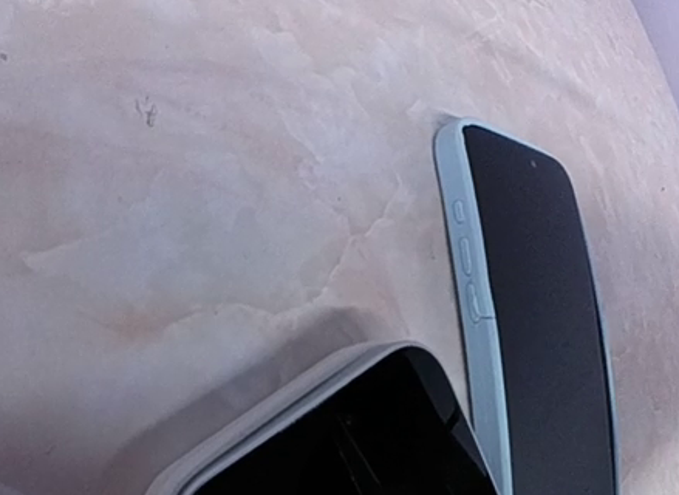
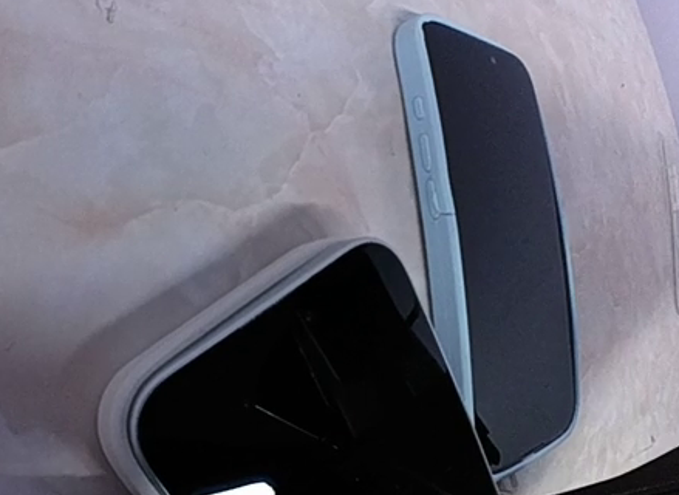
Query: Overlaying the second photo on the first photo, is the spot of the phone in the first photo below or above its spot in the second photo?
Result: below
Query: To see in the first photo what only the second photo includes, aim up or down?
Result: down
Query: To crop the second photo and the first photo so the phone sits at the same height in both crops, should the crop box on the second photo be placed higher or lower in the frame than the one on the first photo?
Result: higher
